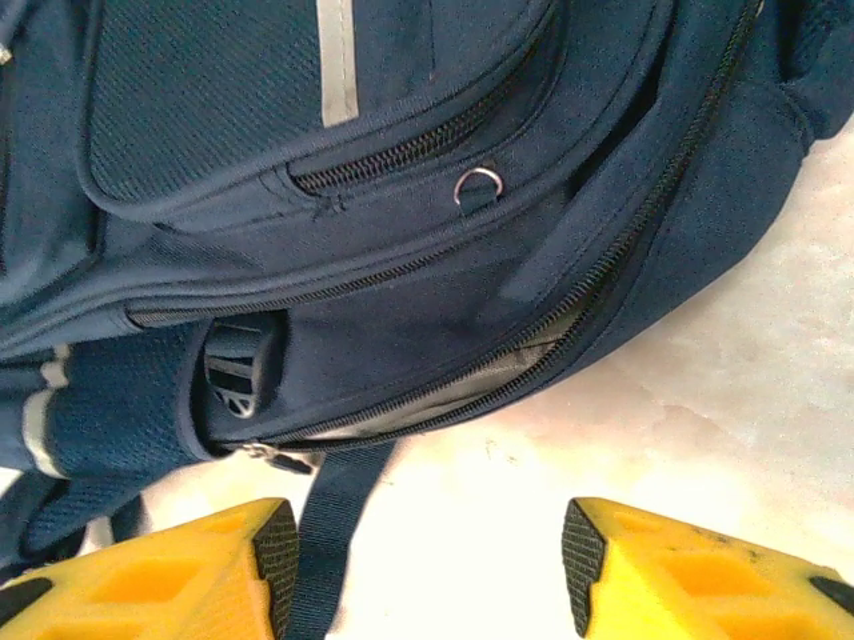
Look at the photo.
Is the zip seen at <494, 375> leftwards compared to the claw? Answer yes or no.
No.
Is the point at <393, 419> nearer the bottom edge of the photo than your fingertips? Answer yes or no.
No.
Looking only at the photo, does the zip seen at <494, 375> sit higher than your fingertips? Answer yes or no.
Yes.
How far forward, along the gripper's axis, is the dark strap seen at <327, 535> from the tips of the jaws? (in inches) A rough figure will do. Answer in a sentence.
I'd say 4 inches.
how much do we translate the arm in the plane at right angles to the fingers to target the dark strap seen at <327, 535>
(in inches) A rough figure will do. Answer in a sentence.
Translate 2 inches left and 4 inches down.
